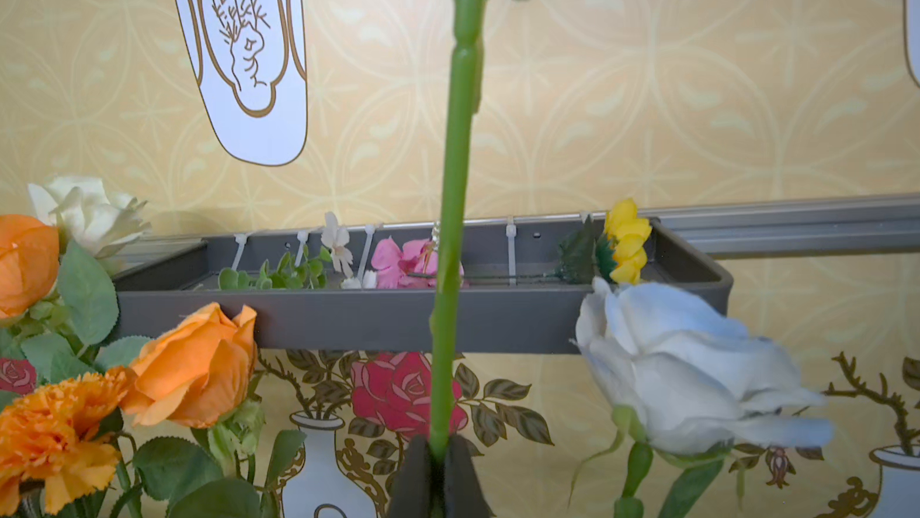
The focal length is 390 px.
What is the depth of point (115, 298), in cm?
24.9
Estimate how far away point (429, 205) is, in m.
0.37
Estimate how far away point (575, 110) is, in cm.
32.8
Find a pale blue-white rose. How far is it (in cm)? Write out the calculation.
Position in the image: (707, 382)
Opposite edges: (659, 448), (735, 320)
Span in pixels = √((735 − 659)² + (448 − 320)²) = 149 px
Actual span ≈ 5.0 cm
Depth = focal length × actual span / span in pixels = 390 × 5.0 / 149 = 13.1 cm
